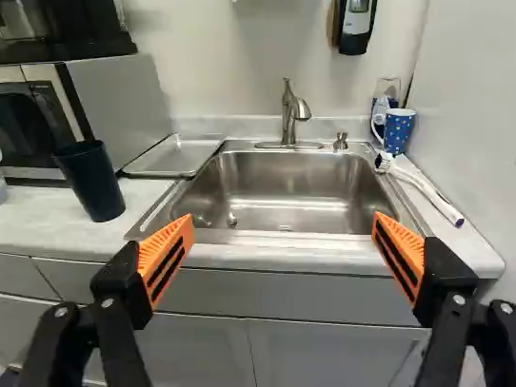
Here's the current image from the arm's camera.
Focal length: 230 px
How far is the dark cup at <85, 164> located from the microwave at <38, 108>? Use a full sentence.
In the real scene, the dark cup at <85, 164> and the microwave at <38, 108> are separated by 237 mm, point to point.
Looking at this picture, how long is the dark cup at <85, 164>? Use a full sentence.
The object referred to as the dark cup at <85, 164> is roughly 177 mm long.
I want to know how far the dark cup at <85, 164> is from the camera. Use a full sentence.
The image puts the dark cup at <85, 164> at a depth of 439 mm.
